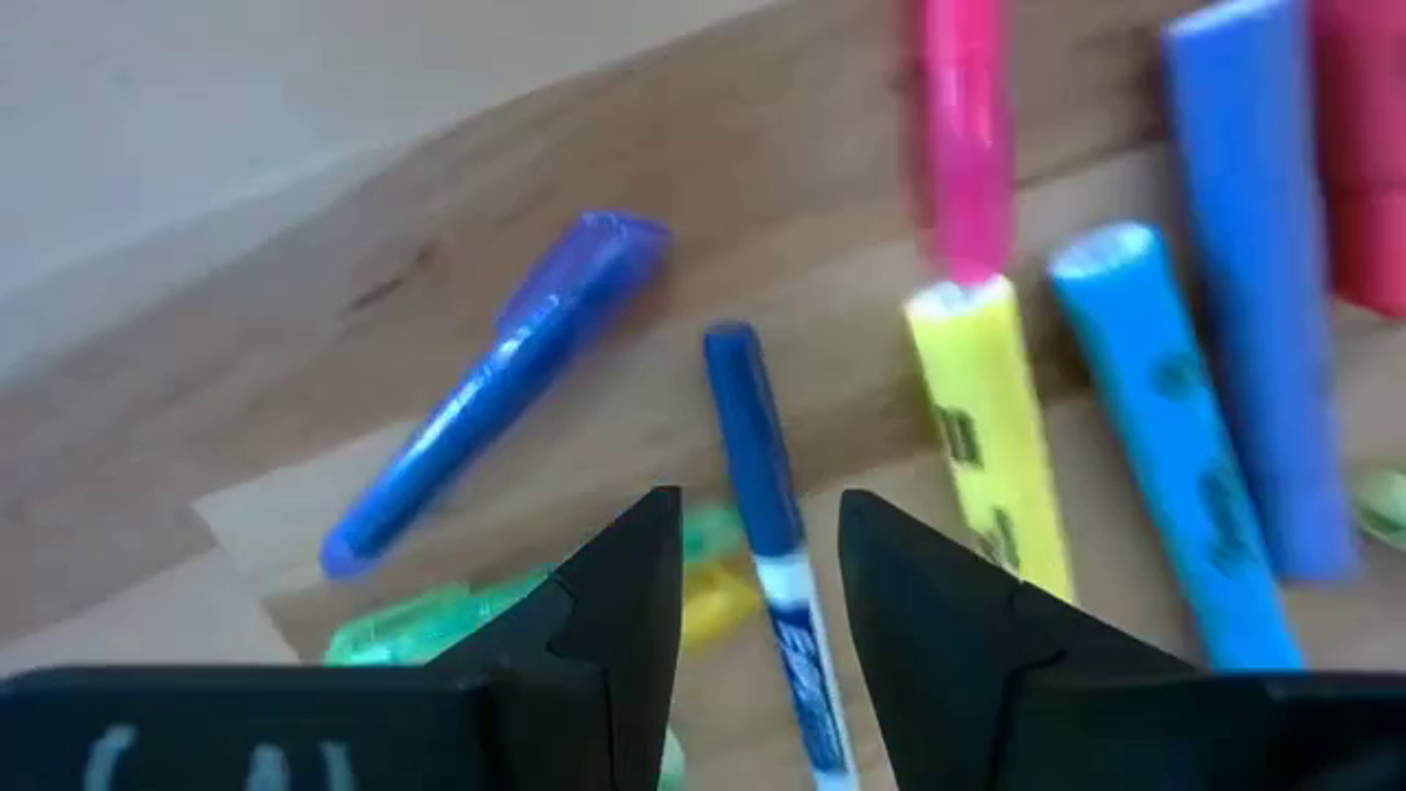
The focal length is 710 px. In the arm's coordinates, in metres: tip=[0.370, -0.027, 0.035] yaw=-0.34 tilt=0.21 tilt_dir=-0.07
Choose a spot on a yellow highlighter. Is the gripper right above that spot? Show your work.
Yellow highlighter: pixel (983, 418)
Going straight down, the gripper lands at: (737, 469)
Gap right in the image: about 0.042 m
Gap up in the image: about 0.011 m
Image right, in the arm's axes = (cos(yaw), sin(yaw)) = (cos(-0.34), sin(-0.34)) = (0.943, -0.333)
Image up, in the arm's axes = (-sin(yaw), cos(yaw)) = (0.333, 0.943)
Move = gap right * image right + gap up * image up = 0.042 * (0.943, -0.333) + 0.011 * (0.333, 0.943) = (0.043, -0.004) m
Goal = tip + move = (0.370, -0.027) + (0.043, -0.004) = (0.413, -0.031) m
Distance to move = sqrt(0.043^2 + (-0.004)^2) = 0.043 m
Lined up (within 0.02 m)? 0.043 >= 0.02, so no
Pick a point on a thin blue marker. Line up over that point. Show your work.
Thin blue marker: pixel (767, 528)
Going straight down, the gripper lands at: (737, 469)
Gap right in the image: about 0.006 m
Gap up in the image: about -0.013 m
Image right, in the arm's axes = (cos(yaw), sin(yaw)) = (cos(-0.34), sin(-0.34)) = (0.943, -0.333)
Image up, in the arm's axes = (-sin(yaw), cos(yaw)) = (0.333, 0.943)
Move = gap right * image right + gap up * image up = 0.006 * (0.943, -0.333) + (-0.013) * (0.333, 0.943) = (0.001, -0.014) m
Goal = tip + move = (0.370, -0.027) + (0.001, -0.014) = (0.371, -0.041) m
Distance to move = sqrt(0.001^2 + (-0.014)^2) = 0.014 m
Already lined up (within 0.02 m)? 0.014 < 0.02, so yes
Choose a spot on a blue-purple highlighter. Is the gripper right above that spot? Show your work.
Blue-purple highlighter: pixel (495, 385)
Going straight down, the gripper lands at: (737, 469)
Gap right in the image: about -0.043 m
Gap up in the image: about 0.019 m
Image right, in the arm's axes = (cos(yaw), sin(yaw)) = (cos(-0.34), sin(-0.34)) = (0.943, -0.333)
Image up, in the arm's axes = (-sin(yaw), cos(yaw)) = (0.333, 0.943)
Move = gap right * image right + gap up * image up = -0.043 * (0.943, -0.333) + 0.019 * (0.333, 0.943) = (-0.034, 0.032) m
Goal = tip + move = (0.370, -0.027) + (-0.034, 0.032) = (0.336, 0.005) m
Distance to move = sqrt((-0.034)^2 + 0.032^2) = 0.047 m
Lined up (within 0.02 m)? 0.047 >= 0.02, so no
